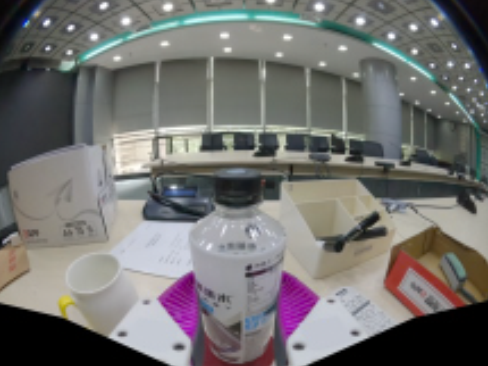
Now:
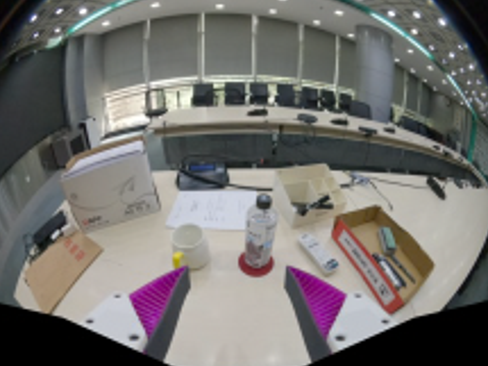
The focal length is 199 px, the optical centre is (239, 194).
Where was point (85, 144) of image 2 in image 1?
hidden
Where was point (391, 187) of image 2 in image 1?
[428, 210]
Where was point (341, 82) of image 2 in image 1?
[350, 128]
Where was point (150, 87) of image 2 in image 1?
[159, 133]
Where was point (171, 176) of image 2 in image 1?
[140, 203]
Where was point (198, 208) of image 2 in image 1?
[158, 243]
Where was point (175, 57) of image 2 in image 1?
[185, 104]
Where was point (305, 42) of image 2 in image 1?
[312, 87]
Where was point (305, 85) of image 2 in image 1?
[314, 133]
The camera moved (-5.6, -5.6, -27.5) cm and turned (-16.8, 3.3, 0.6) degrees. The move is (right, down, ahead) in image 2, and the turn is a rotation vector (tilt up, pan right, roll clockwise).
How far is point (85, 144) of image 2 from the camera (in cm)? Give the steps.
Match in image 1: hidden, so can't triangulate
Depth ≈ 305.8 cm
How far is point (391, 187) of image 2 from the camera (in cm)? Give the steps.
Match in image 1: (428, 210)
Lens distortion: too large to triangulate
Depth ≈ 81.2 cm
